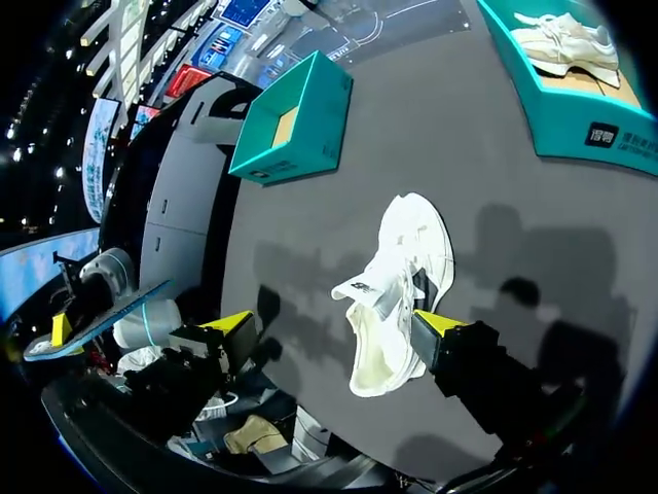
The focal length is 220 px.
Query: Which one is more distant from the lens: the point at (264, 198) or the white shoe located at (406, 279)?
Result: the point at (264, 198)
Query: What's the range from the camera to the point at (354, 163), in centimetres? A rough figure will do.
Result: 45 centimetres
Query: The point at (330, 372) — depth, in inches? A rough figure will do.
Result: 16 inches
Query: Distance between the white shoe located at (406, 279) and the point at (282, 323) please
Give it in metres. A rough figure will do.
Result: 0.42 metres
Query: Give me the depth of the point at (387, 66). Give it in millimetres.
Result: 418 millimetres
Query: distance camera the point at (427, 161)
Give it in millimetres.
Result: 332 millimetres
